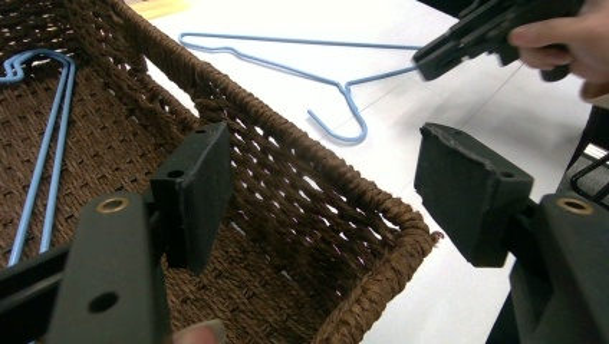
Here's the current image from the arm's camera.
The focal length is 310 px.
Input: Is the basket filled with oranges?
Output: No, there are no oranges visible in the basket.
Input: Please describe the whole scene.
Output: A brown woven basket sits on a white surface, with a blue hanger inside it and another blue hanger lying on the surface beyond it. Dark gripper jaws are in the foreground, on either side of the basket's corner. At the upper right, a hand is next to another dark device near the second hanger.
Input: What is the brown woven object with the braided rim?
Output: A wicker basket
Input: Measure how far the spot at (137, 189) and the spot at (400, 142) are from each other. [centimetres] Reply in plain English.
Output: A string stretched from the spot at (137, 189) to the spot at (400, 142) would measure 24.7 centimetres.
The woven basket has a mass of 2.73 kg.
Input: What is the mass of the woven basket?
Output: The woven basket has a mass of 2.73 kg.
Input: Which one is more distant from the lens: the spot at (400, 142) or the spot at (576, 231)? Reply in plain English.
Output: Of the spot at (400, 142) and the spot at (576, 231), the one with the larger depth is the spot at (400, 142).
